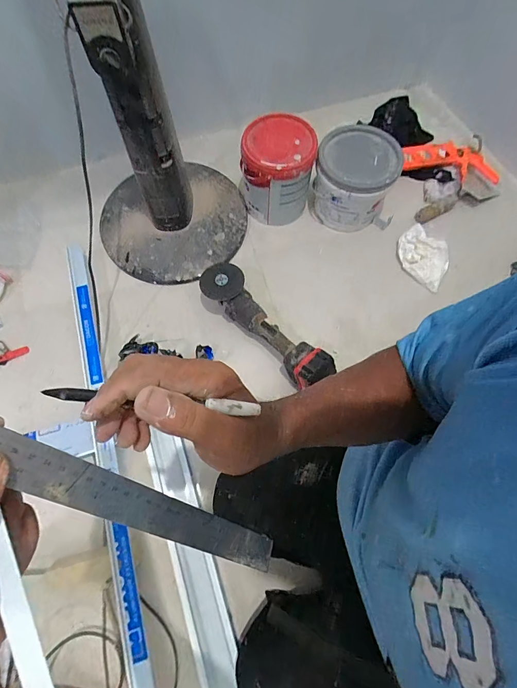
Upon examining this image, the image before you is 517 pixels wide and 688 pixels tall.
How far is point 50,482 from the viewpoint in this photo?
8.88 inches

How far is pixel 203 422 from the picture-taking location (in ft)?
0.774

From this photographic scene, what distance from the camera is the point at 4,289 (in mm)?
887

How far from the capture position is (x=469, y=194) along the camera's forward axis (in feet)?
3.201

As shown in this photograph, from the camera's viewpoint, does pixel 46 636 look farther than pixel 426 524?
Yes

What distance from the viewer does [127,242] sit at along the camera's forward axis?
36.56 inches

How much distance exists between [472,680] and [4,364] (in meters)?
0.969

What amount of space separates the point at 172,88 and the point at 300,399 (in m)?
1.147

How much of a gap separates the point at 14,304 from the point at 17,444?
2.732ft

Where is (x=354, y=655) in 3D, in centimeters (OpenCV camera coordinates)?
(12.1, 39.3, 45.6)

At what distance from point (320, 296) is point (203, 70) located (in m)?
0.670

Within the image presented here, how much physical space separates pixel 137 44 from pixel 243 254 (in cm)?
46.6

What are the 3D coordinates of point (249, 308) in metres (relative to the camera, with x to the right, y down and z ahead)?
(-0.021, -0.082, 0.827)

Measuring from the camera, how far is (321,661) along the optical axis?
0.479m

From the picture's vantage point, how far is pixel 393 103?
38.14 inches

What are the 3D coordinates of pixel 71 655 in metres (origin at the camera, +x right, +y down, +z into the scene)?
(-0.340, 0.566, 0.658)

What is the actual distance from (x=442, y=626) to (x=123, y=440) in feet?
0.834

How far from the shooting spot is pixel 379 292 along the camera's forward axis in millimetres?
940

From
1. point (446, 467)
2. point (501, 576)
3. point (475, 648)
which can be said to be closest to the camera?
point (501, 576)

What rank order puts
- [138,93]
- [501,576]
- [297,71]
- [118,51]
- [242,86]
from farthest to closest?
1. [242,86]
2. [297,71]
3. [138,93]
4. [118,51]
5. [501,576]

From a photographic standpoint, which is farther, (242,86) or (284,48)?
(242,86)

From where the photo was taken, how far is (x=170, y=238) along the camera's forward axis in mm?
930

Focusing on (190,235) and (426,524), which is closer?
(426,524)
